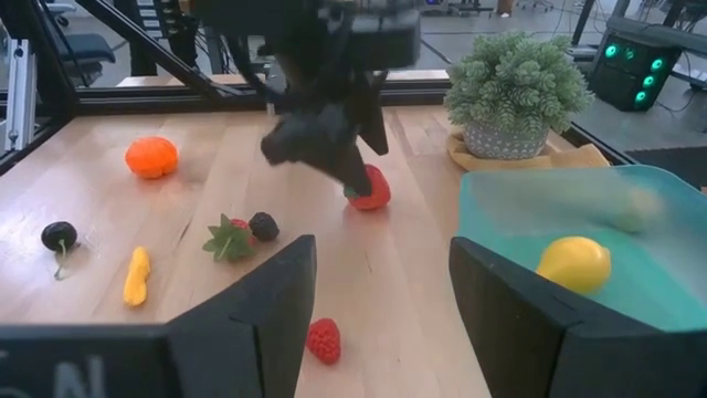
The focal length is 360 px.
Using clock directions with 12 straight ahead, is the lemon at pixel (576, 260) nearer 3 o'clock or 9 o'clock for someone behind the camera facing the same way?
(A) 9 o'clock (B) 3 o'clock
B

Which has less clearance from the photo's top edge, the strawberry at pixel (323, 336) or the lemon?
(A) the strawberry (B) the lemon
B

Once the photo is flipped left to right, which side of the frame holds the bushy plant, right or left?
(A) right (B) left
B

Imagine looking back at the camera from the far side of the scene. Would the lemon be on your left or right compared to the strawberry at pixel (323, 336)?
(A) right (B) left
B

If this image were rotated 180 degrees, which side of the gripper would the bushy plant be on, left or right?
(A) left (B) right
A

